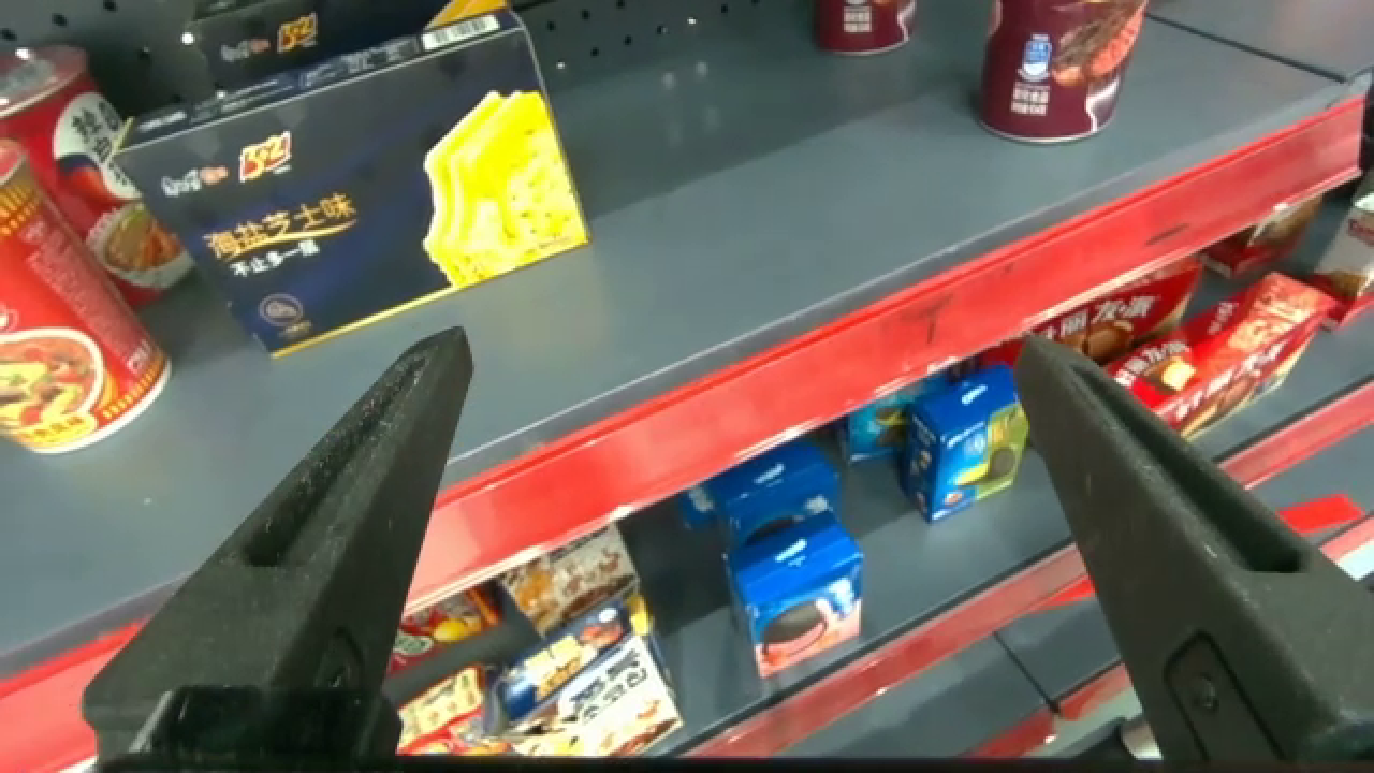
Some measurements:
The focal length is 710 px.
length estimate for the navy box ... 157 millimetres.
